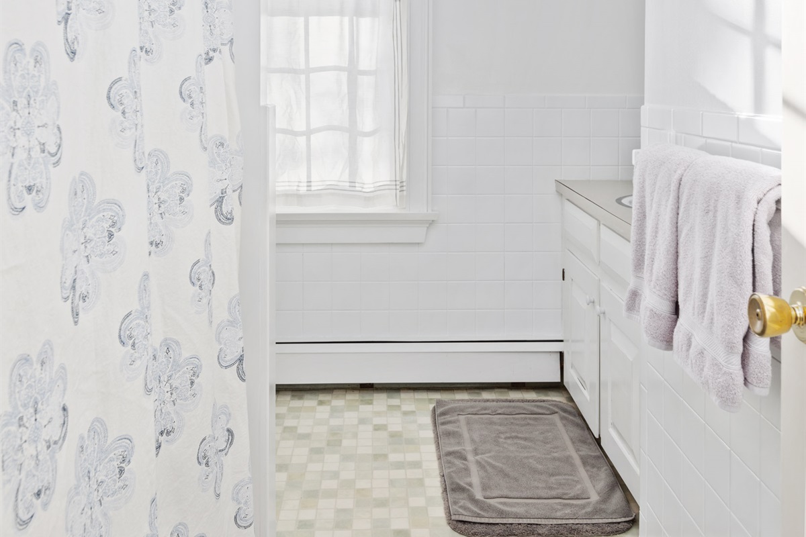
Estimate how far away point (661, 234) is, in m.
1.494
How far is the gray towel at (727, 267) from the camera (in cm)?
115.7
